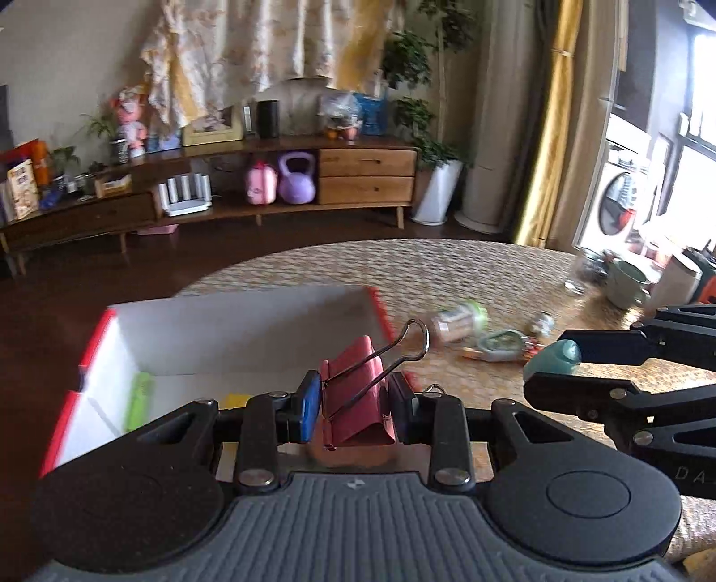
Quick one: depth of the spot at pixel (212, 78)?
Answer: 1.33 meters.
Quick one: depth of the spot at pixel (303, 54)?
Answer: 1.35 meters.
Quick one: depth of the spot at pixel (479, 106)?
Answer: 1.59 meters.
